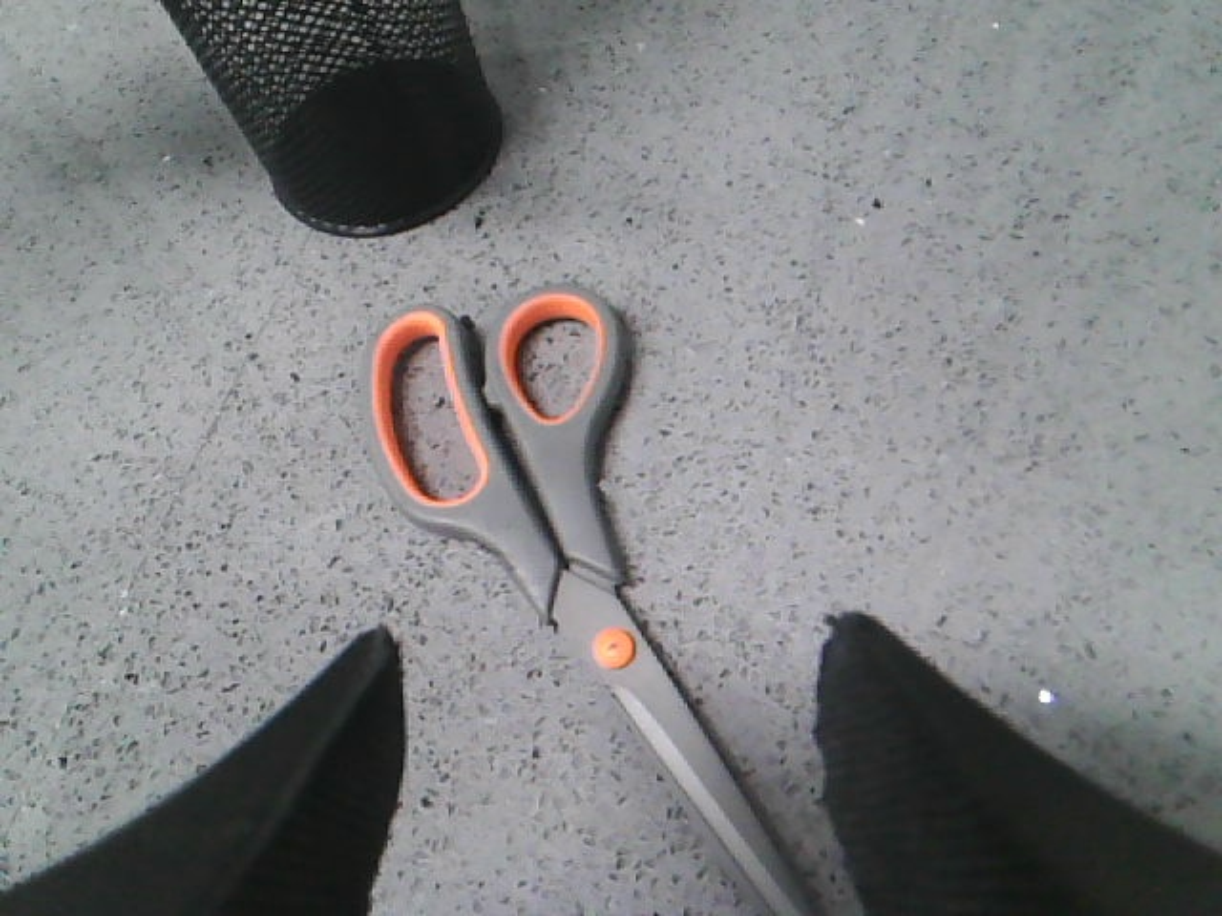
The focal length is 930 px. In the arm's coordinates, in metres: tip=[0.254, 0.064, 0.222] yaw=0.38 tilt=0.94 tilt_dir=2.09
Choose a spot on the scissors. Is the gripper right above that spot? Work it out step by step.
Scissors: at (531, 504)
Spot straight below the gripper: (711, 834)
Offset right in the image: about -0.039 m
Offset up in the image: about 0.080 m
Image right, in the arm's axes = (cos(yaw), sin(yaw)) = (cos(0.38), sin(0.38)) = (0.929, 0.371)
Image up, in the arm's axes = (-sin(yaw), cos(yaw)) = (-0.371, 0.929)
Move = offset right * image right + offset up * image up = -0.039 * (0.929, 0.371) + 0.080 * (-0.371, 0.929) = (-0.066, 0.060) m
Target = tip + move = (0.254, 0.064) + (-0.066, 0.060) = (0.188, 0.124) m
Distance to move = sqrt((-0.066)^2 + 0.060^2) = 0.089 m
Lined up (within 0.02 m)? 0.089 >= 0.02, so no
